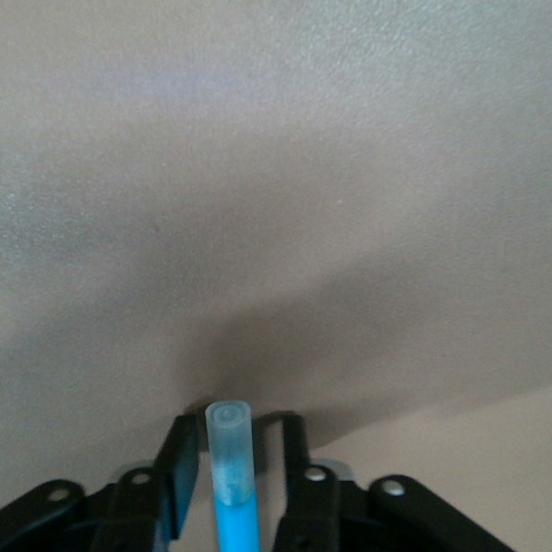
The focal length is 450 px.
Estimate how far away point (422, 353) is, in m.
0.153
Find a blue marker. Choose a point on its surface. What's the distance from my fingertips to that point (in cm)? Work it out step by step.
Where the fingertips would meet: pixel (239, 439), depth ~ 16.4 cm
Blue marker: pixel (228, 416), depth ~ 14.9 cm
Forward = object depth - fingertip depth = 14.9 - 16.4 = -1.5 cm
Right of the fingertips ~ -0.3 cm
Down from the fingertips ~ -1.3 cm
Straight-line distance = sqrt(forward**2 + right**2 + down**2) = sqrt((-1.5)**2 + (-0.3)**2 + (-1.3)**2) = 2.0 cm
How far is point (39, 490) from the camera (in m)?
0.108
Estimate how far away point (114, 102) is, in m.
0.125
